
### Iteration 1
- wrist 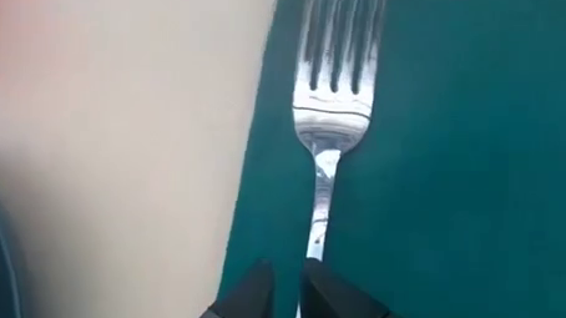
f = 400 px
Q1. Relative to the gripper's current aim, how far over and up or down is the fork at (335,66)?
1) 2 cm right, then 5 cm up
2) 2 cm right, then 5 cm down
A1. 1


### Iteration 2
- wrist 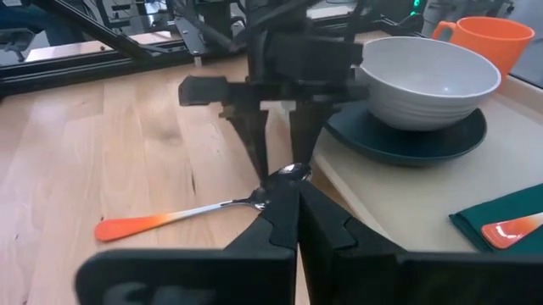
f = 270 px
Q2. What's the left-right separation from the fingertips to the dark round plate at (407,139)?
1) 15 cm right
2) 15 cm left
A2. 1

